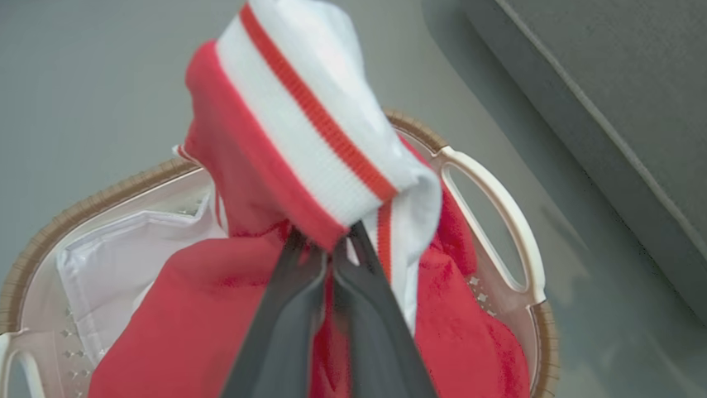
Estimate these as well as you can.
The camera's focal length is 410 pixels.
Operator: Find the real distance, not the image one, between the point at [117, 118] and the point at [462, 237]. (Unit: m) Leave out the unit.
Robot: 0.359
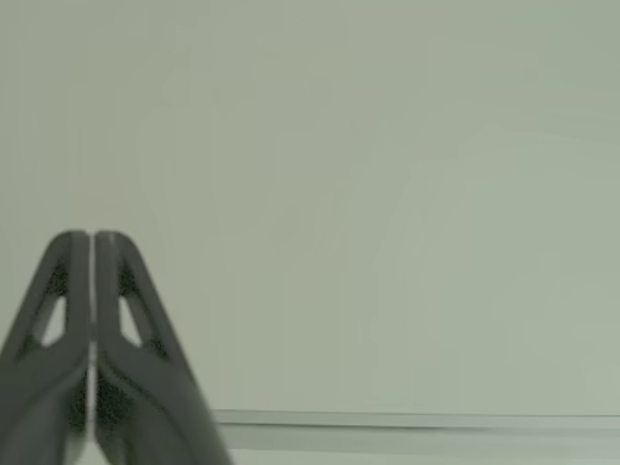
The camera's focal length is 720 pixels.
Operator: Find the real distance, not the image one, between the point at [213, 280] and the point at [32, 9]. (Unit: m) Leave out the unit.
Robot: 0.321
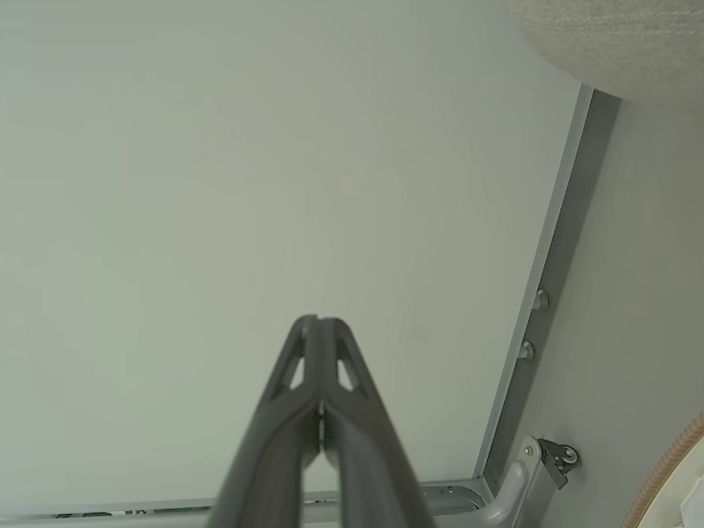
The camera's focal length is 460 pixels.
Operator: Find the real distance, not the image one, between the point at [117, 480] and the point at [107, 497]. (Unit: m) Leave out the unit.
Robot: 0.053
